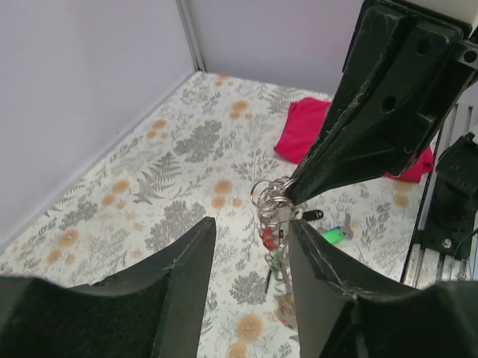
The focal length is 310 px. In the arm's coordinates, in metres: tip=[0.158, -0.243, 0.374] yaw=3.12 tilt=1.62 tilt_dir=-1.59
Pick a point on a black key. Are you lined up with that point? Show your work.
Black key: pixel (313, 215)
Going straight down, the gripper lands: below the picture
Offset right in the picture ≈ 0.070 m
Offset up in the picture ≈ 0.261 m
Picture right, in the arm's axes = (cos(yaw), sin(yaw)) = (cos(3.12), sin(3.12)) = (-1.000, 0.022)
Picture up, in the arm's axes = (-sin(yaw), cos(yaw)) = (-0.022, -1.000)
Move = offset right × picture right + offset up × picture up = 0.070 × (-1.000, 0.022) + 0.261 × (-0.022, -1.000) = (-0.076, -0.259) m
New position = tip + move = (0.158, -0.243) + (-0.076, -0.259) = (0.082, -0.502) m
Length of the move = √((-0.076)² + (-0.259)²) = 0.270 m
Lined up (within 0.02 m)? 0.270 ≥ 0.02, so no
